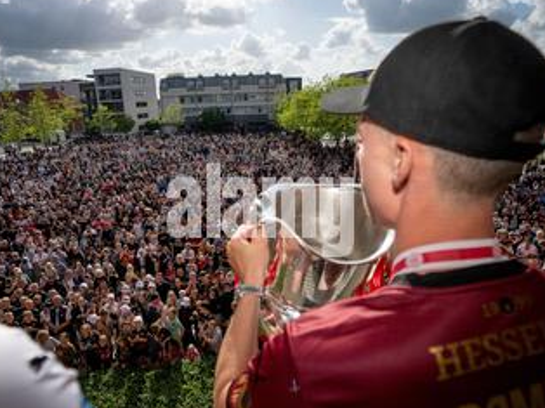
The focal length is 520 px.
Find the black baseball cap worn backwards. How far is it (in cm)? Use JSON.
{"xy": [460, 91], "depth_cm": 59.2}
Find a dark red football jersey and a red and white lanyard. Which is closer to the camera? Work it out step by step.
Dark red football jersey: at (436, 375), depth ~ 54.2 cm
Red and white lanyard: at (448, 256), depth ~ 62.0 cm
Comparison: 54.2 < 62.0
Closer: dark red football jersey
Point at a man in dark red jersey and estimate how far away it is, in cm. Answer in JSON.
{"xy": [436, 296], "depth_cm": 58.7}
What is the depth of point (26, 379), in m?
0.482
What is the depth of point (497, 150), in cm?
59.9
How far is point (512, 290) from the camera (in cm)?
60.0
